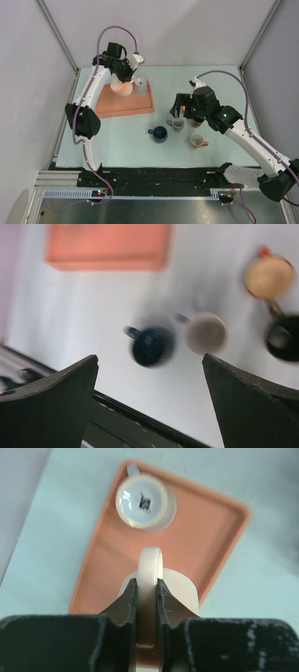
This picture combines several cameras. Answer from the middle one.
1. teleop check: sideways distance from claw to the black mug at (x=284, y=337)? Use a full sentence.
The left/right displacement of the black mug at (x=284, y=337) relative to the tool tip is 20.6 cm right.
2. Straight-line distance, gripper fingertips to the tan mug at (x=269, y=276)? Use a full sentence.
The Euclidean distance from the gripper fingertips to the tan mug at (x=269, y=276) is 24.8 cm.
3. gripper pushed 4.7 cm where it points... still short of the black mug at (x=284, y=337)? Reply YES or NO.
YES
